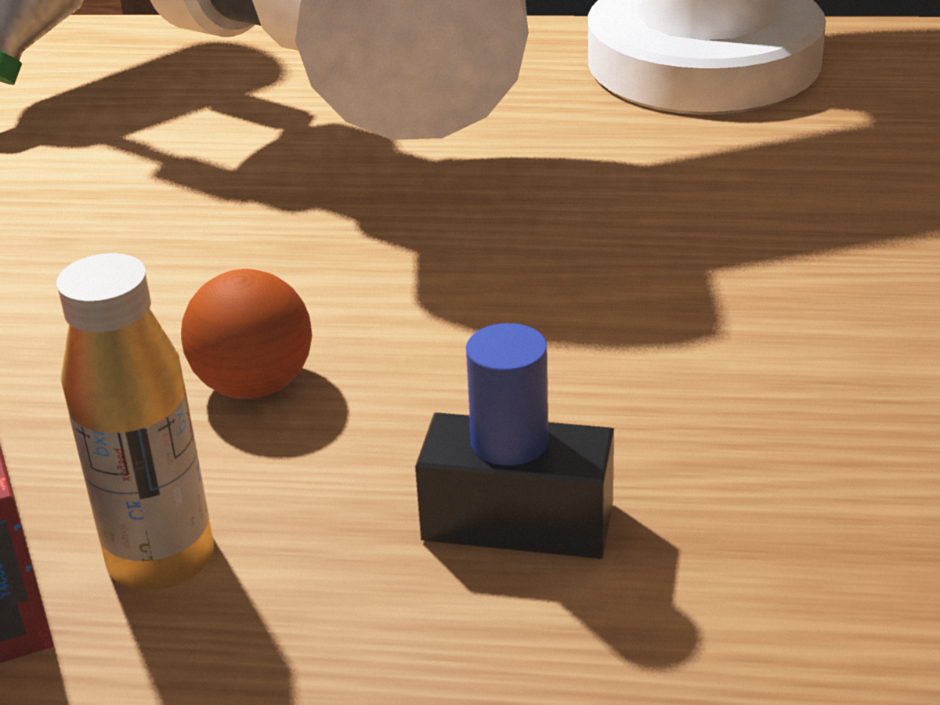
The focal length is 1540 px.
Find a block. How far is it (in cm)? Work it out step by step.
Position in the image: (517, 496)
Opposite edges: (416, 476), (612, 493)
Size in pixels = √((612 − 416)² + (493 − 476)²) = 197 px
Physical size ≈ 7.4 cm
Depth = focal length × physical size ÷ size in pixels = 1540 × 7.4 ÷ 197 = 57.8 cm
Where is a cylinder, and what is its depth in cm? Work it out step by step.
Position in the image: (507, 393)
Opposite edges: (506, 323), (508, 464)
Size in pixels = √((508 − 506)² + (464 − 323)²) = 141 px
Physical size ≈ 5.2 cm
Depth = focal length × physical size ÷ size in pixels = 1540 × 5.2 ÷ 141 = 56.8 cm
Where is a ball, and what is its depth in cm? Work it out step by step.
Position in the image: (246, 334)
Opposite edges: (181, 333), (312, 333)
Size in pixels = 312 − 181 = 131 px
Physical size ≈ 5.5 cm
Depth = focal length × physical size ÷ size in pixels = 1540 × 5.5 ÷ 131 = 64.7 cm
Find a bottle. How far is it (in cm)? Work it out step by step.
Position in the image: (132, 426)
Opposite edges: (73, 433), (189, 409)
Size in pixels = √((189 − 73)² + (433 − 409)²) = 118 px
Physical size ≈ 4.1 cm
Depth = focal length × physical size ÷ size in pixels = 1540 × 4.1 ÷ 118 = 53.5 cm
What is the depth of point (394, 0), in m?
0.700
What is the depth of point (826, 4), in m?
2.625
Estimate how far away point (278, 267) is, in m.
0.769
